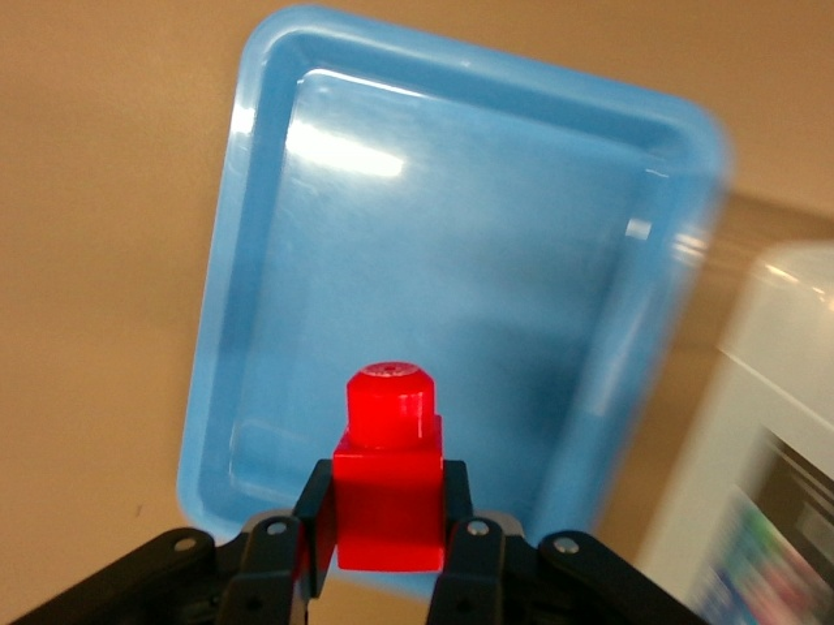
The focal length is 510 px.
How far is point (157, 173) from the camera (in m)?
0.312
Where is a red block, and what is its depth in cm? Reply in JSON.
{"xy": [388, 490], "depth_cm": 13.8}
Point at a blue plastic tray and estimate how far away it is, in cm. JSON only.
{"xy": [261, 169], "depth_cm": 29.5}
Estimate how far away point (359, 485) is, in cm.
13.8
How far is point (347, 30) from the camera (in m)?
0.264
